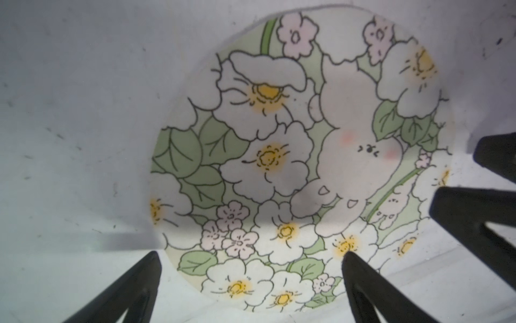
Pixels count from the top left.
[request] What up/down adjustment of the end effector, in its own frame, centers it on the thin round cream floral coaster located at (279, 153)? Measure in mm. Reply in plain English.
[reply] In gripper coordinates, the vertical correction needed to align with the thin round cream floral coaster located at (279, 153) is 48 millimeters up.
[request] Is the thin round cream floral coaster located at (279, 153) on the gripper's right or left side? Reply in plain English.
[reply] Relative to the end effector, the thin round cream floral coaster located at (279, 153) falls on the right.
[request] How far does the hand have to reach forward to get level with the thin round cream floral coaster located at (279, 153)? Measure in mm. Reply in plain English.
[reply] Only counting the approach direction, the thin round cream floral coaster located at (279, 153) is forward of the fingertip plane by 22 millimeters.
